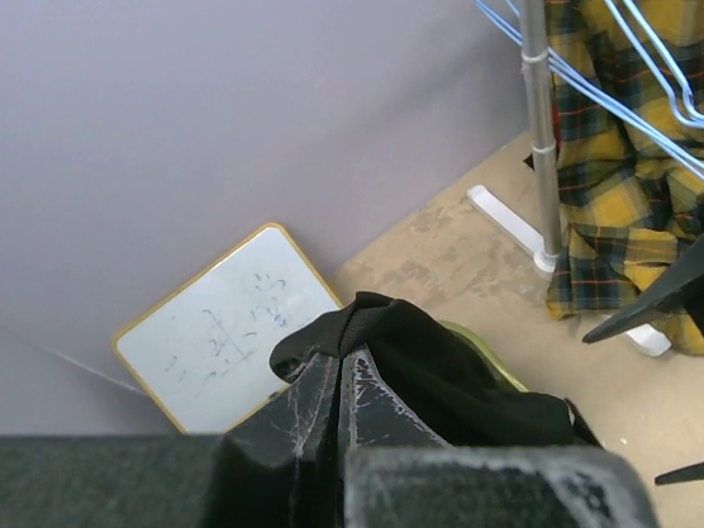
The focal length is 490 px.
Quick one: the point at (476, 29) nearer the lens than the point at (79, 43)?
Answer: No
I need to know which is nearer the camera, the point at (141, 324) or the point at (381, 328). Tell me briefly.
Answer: The point at (381, 328) is closest.
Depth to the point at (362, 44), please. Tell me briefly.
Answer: It's 62.4 cm away.
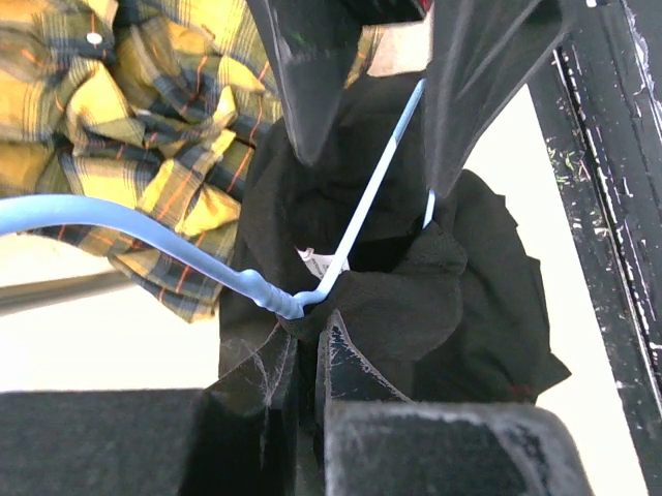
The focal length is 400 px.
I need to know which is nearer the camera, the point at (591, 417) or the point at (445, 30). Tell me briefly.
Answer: The point at (445, 30) is closest.
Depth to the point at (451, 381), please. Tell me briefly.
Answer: It's 36.1 cm away.
